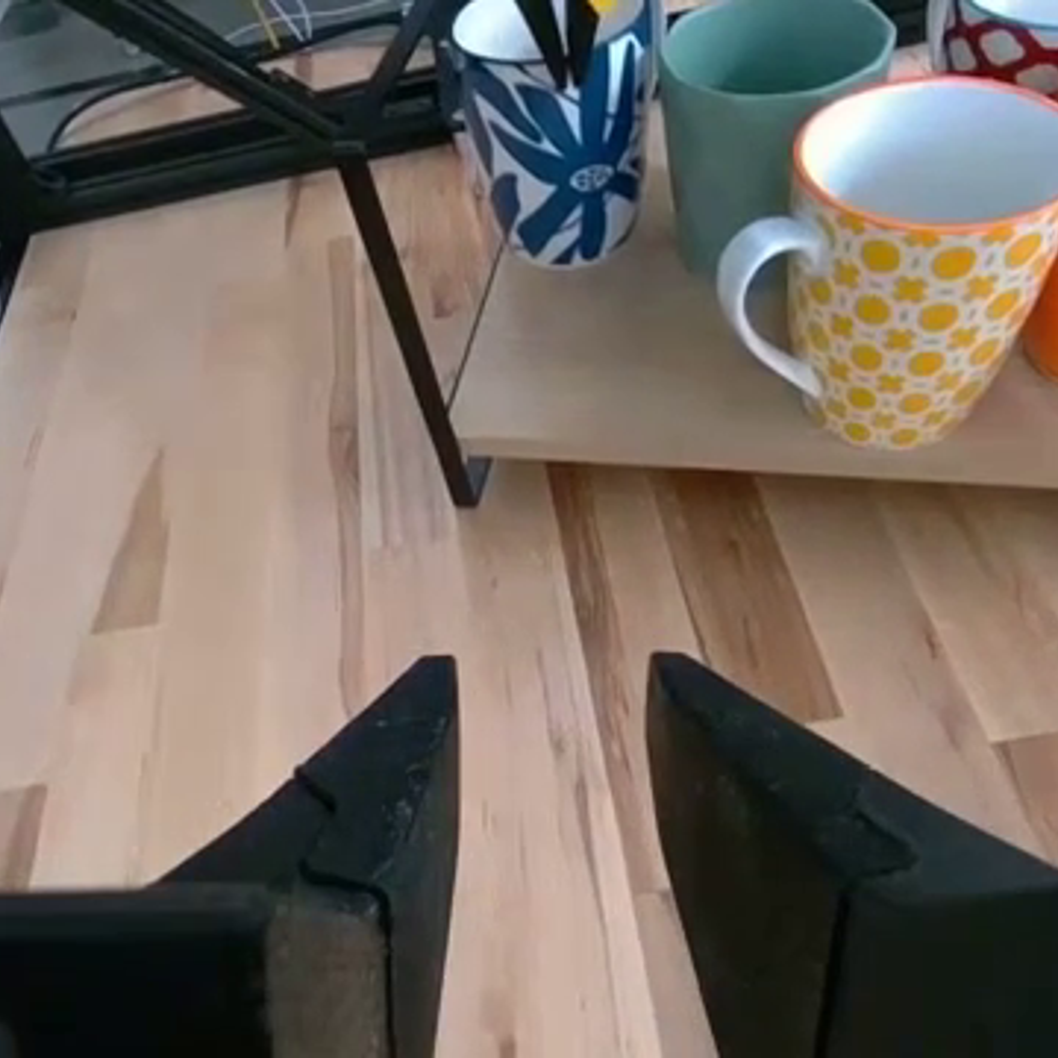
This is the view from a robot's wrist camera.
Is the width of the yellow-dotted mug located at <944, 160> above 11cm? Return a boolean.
false
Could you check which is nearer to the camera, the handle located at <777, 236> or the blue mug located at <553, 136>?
the handle
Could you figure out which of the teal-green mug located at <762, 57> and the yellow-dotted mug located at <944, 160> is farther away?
the teal-green mug
